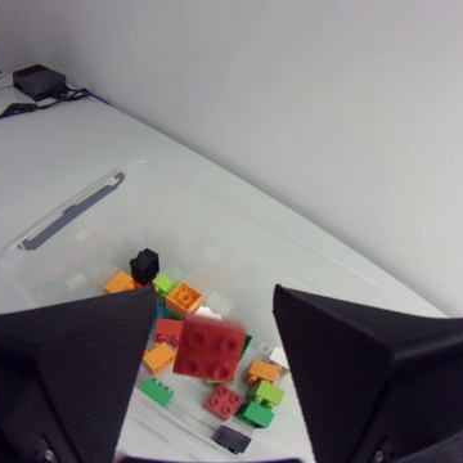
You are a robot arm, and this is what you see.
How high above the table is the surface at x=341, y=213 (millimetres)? Approximately 43 mm.
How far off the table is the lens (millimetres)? Approximately 349 mm.
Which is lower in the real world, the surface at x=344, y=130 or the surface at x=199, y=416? The surface at x=199, y=416.
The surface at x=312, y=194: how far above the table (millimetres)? Approximately 45 mm.
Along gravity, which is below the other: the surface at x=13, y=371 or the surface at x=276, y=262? The surface at x=276, y=262.
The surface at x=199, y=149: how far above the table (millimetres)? Approximately 0 mm.
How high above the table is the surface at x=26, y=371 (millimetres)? Approximately 295 mm.
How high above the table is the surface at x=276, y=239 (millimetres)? Approximately 169 mm.
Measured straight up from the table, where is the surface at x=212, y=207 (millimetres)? Approximately 164 mm.
